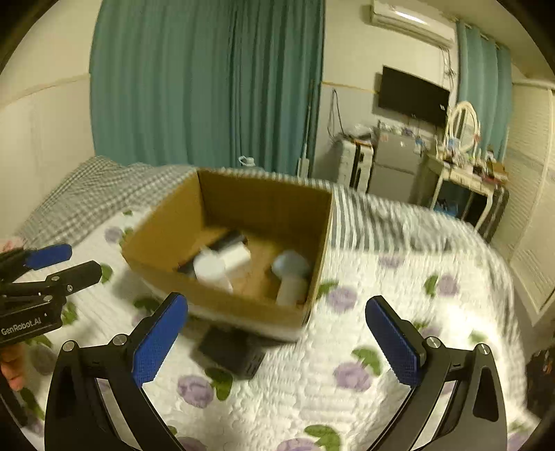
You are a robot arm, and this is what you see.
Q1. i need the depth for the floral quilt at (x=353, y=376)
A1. Roughly 7.6 in.

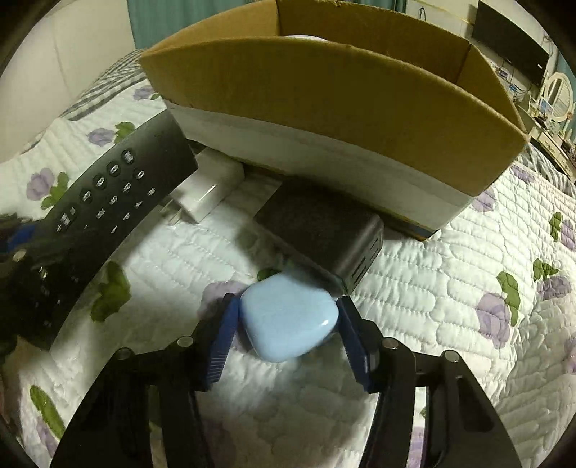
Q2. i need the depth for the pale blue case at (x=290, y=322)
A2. Roughly 3.9 in.

